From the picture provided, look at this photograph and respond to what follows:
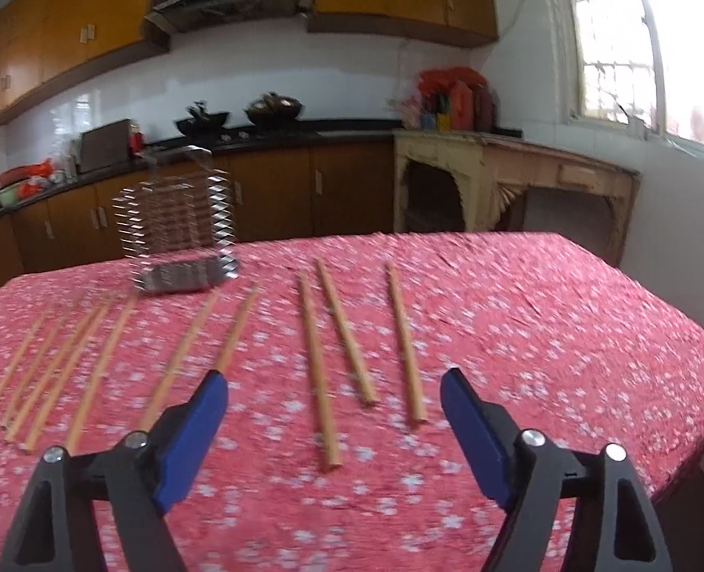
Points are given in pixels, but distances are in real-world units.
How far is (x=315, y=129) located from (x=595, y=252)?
1.687 meters

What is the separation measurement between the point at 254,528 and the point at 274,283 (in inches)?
11.18

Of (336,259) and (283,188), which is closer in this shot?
(336,259)

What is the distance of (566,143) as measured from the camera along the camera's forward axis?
1.190 metres

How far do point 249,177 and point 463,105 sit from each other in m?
1.241

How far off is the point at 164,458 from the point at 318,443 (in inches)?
5.50

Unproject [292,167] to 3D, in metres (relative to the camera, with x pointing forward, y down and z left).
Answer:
(1.389, -0.544, 0.266)

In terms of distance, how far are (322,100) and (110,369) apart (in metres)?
1.956

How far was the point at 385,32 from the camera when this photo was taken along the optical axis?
1529mm

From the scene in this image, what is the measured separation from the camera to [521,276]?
0.408 m

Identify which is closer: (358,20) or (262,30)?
(358,20)

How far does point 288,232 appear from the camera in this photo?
1532 millimetres

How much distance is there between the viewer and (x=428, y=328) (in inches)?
11.71

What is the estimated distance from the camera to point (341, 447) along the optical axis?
18.3 centimetres

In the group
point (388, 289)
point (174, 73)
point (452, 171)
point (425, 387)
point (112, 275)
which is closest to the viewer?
point (425, 387)

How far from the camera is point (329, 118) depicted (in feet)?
5.934

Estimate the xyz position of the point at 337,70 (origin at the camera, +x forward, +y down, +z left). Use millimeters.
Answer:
(1677, -1339, 70)

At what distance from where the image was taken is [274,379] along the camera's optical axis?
0.235 meters

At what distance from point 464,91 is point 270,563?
1991 millimetres

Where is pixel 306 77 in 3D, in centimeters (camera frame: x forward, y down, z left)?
(166.0, -128.5, 26.5)

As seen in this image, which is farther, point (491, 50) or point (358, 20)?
point (491, 50)

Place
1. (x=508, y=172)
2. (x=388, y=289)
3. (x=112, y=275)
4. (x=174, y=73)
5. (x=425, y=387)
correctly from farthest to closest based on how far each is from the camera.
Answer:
(x=174, y=73) > (x=508, y=172) > (x=112, y=275) > (x=388, y=289) > (x=425, y=387)

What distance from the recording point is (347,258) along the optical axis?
0.444 metres
